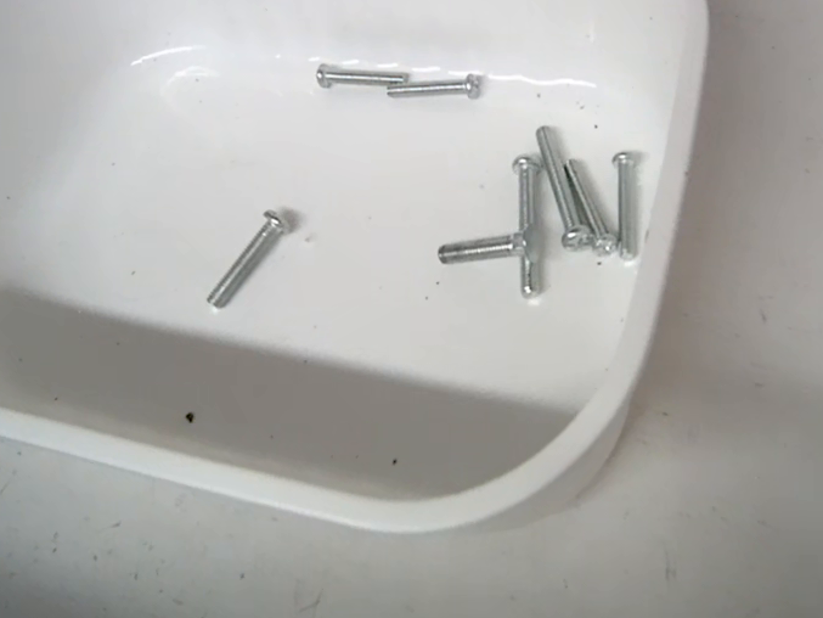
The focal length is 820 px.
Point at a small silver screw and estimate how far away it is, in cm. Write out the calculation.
Position in the image: (327, 72)
Endpoints: (316, 76), (409, 76)
Size in pixels = 409 − 316 = 93 px
True size ≈ 3.4 cm
Depth = focal length × true size / size in pixels = 820 × 3.4 / 93 = 30.0 cm
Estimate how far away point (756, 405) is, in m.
0.218
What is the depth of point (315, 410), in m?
0.240
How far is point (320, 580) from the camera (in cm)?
21.9
